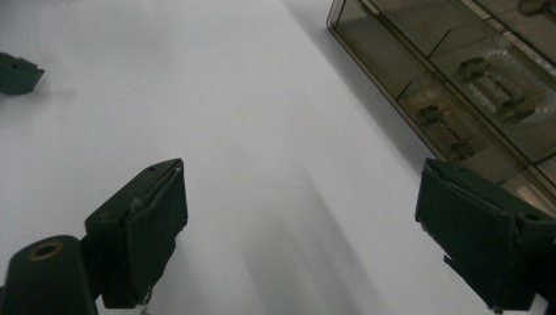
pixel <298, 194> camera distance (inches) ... 5.9
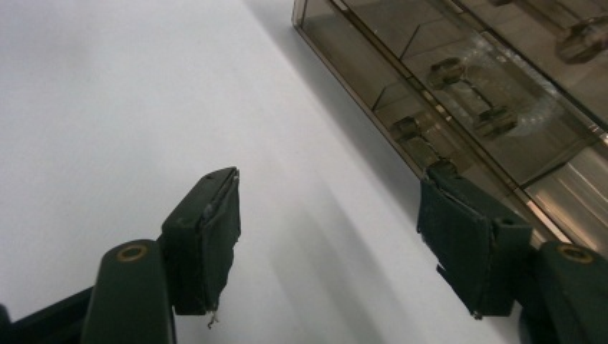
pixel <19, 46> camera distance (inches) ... 6.3
